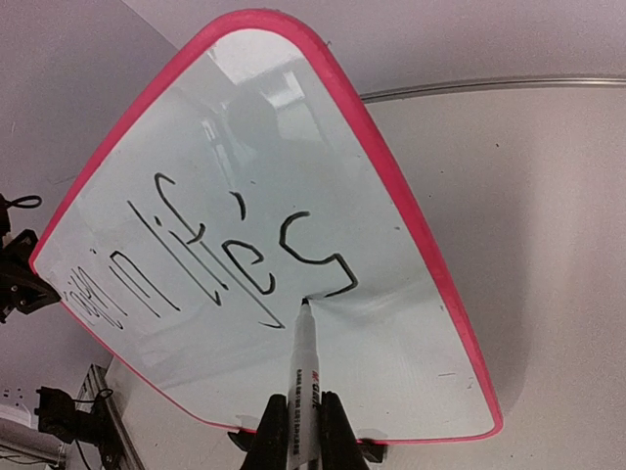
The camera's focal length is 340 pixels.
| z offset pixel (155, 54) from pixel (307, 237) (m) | 0.54 |
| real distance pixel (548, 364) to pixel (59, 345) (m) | 0.87 |
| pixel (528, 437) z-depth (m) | 0.18 |
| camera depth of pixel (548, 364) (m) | 0.20 |
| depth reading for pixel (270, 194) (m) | 0.12 |
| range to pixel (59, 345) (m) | 0.60 |
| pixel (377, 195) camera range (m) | 0.10 |
